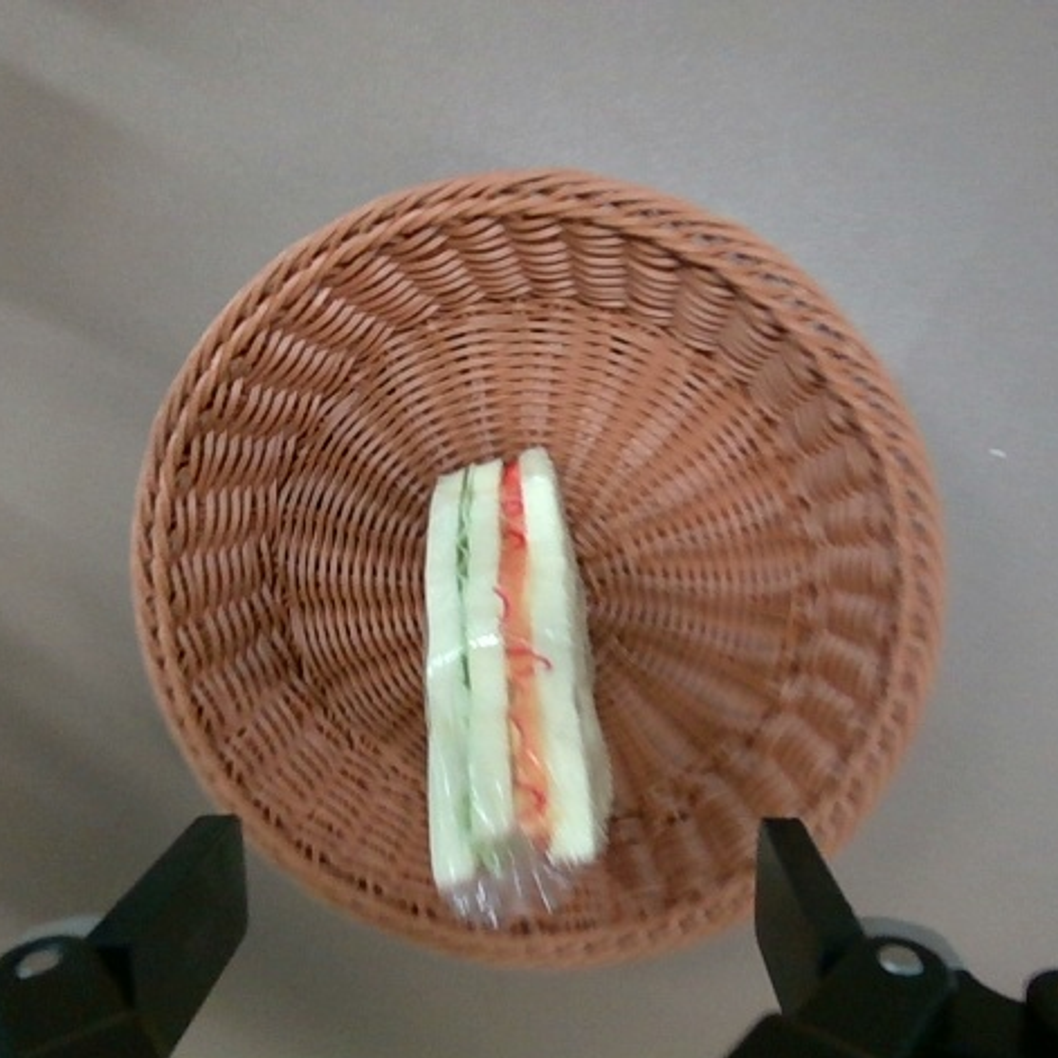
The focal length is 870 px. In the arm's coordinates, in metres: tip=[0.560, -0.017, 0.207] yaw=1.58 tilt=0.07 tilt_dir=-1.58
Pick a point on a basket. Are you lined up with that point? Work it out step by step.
Basket: at (749, 405)
Spot straight below the gripper: (558, 653)
Gap right in the image ~ 0.070 m
Gap up in the image ~ 0.077 m
Image right, in the arm's axes = (cos(yaw), sin(yaw)) = (cos(1.58), sin(1.58)) = (-0.009, 1.000)
Image up, in the arm's axes = (-sin(yaw), cos(yaw)) = (-1.000, -0.009)
Move = gap right * image right + gap up * image up = 0.070 * (-0.009, 1.000) + 0.077 * (-1.000, -0.009) = (-0.078, 0.069) m
Goal = tip + move = (0.560, -0.017) + (-0.078, 0.069) = (0.482, 0.052) m
Distance to move = sqrt((-0.078)**2 + 0.069**2) = 0.104 m
Lined up (within 0.02 m)? 0.104 >= 0.02, so no
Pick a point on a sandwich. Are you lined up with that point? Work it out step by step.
Sandwich: at (506, 663)
Spot straight below the gripper: (558, 653)
Gap right in the image ~ -0.016 m
Gap up in the image ~ -0.004 m
Image right, in the arm's axes = (cos(yaw), sin(yaw)) = (cos(1.58), sin(1.58)) = (-0.009, 1.000)
Image up, in the arm's axes = (-sin(yaw), cos(yaw)) = (-1.000, -0.009)
Move = gap right * image right + gap up * image up = -0.016 * (-0.009, 1.000) + (-0.004) * (-1.000, -0.009) = (0.004, -0.016) m
Goal = tip + move = (0.560, -0.017) + (0.004, -0.016) = (0.564, -0.033) m
Distance to move = sqrt(0.004**2 + (-0.016)**2) = 0.016 m
Lined up (within 0.02 m)? 0.016 < 0.02, so yes
